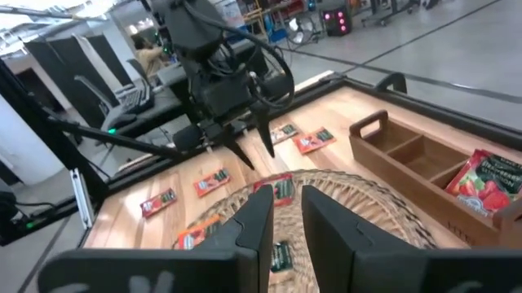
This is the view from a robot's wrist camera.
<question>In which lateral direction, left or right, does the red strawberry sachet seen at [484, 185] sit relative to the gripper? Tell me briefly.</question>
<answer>The red strawberry sachet seen at [484, 185]? right.</answer>
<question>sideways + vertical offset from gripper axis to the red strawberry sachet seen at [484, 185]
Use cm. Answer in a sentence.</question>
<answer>It's 22.0 cm right and 7.7 cm down.</answer>
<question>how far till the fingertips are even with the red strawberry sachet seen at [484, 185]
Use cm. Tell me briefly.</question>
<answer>Around 14.7 cm to go.</answer>
